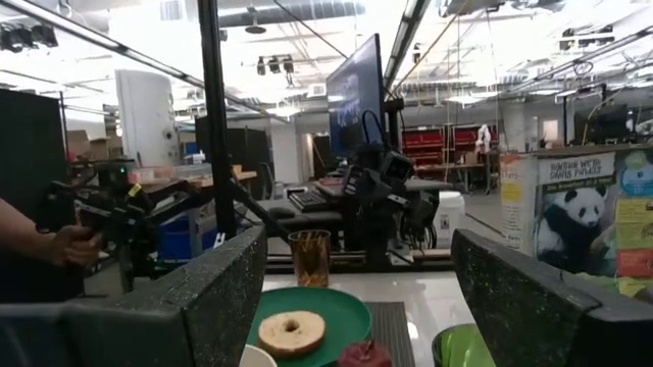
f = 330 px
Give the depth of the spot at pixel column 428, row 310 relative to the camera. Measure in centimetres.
About 60.3cm
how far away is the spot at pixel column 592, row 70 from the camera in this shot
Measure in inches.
About 192.9in
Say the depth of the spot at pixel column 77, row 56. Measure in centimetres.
About 401.5cm
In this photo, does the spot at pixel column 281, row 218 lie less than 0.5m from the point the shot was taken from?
No
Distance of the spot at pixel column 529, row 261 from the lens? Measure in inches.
About 3.1in
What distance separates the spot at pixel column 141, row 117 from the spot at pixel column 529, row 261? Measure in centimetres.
About 445.0cm
